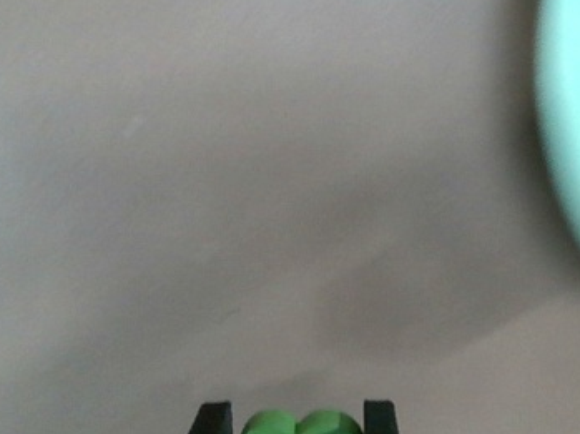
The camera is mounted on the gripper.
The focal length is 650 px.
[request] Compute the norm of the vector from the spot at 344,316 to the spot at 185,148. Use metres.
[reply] It's about 0.070 m.
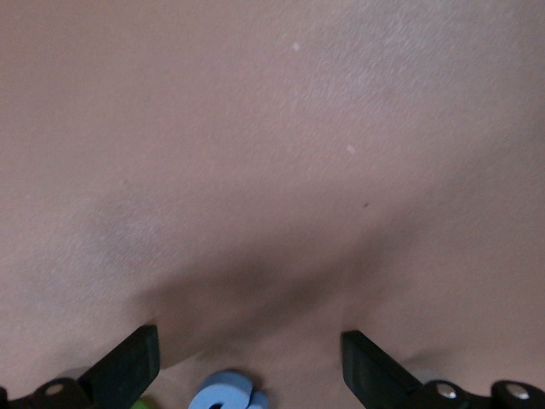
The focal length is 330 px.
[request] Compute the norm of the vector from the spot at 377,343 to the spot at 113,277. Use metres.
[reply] It's about 0.112 m.
